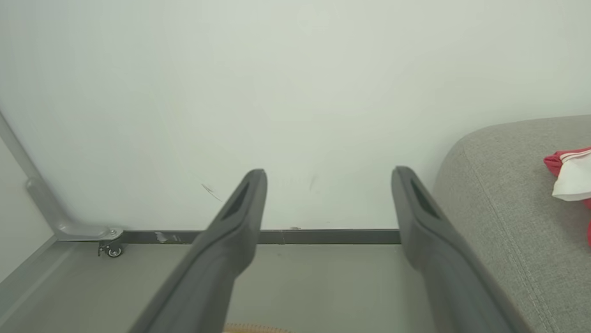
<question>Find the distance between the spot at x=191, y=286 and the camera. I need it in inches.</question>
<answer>2.7 in, roughly.</answer>
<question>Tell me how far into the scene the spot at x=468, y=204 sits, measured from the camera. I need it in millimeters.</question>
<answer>It's roughly 380 mm from the lens.</answer>
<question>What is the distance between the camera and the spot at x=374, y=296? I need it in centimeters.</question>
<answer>It's roughly 62.3 cm from the lens.</answer>
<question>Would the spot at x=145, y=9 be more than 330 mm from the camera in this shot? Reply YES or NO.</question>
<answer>YES</answer>
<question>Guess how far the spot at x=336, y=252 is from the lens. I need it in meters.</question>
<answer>The depth is 0.740 m.</answer>
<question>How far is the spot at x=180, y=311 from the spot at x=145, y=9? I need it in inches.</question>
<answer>I'd say 24.4 in.</answer>
